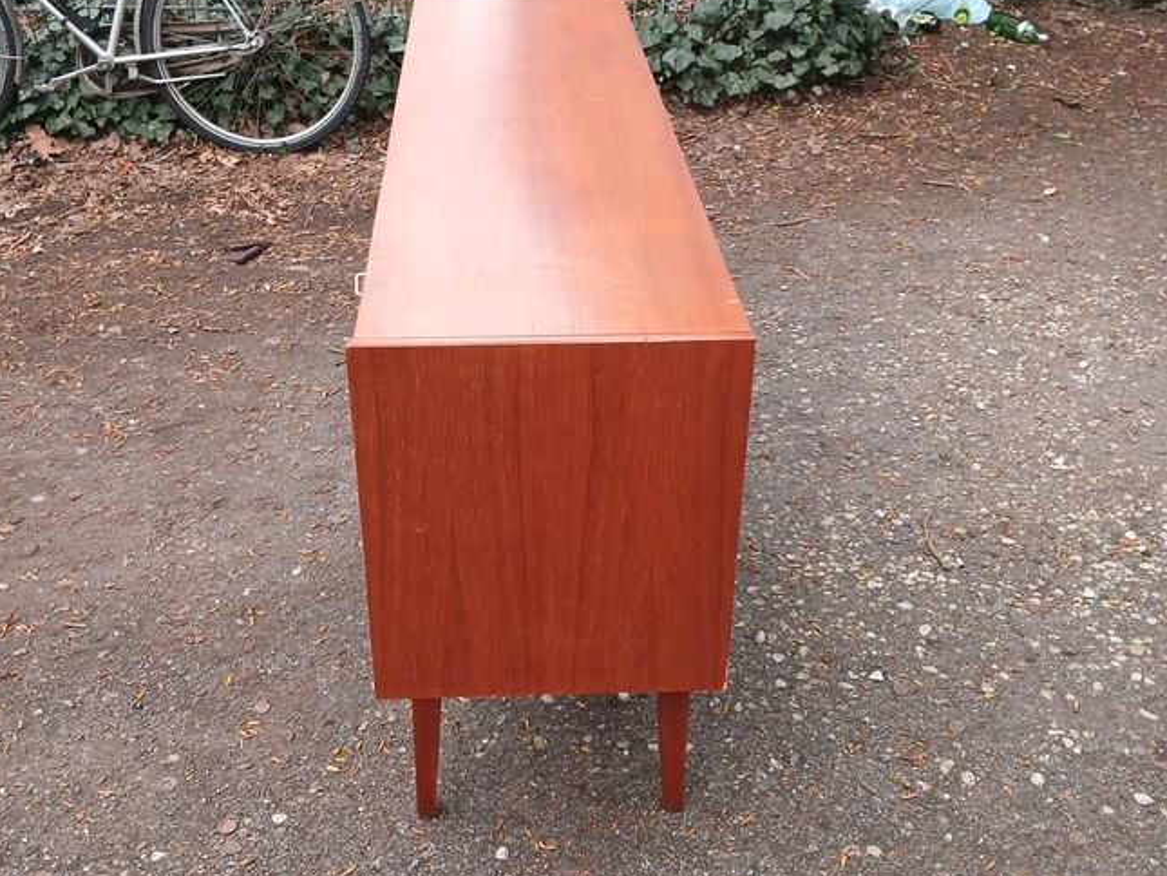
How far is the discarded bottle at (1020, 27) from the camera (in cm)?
613.7
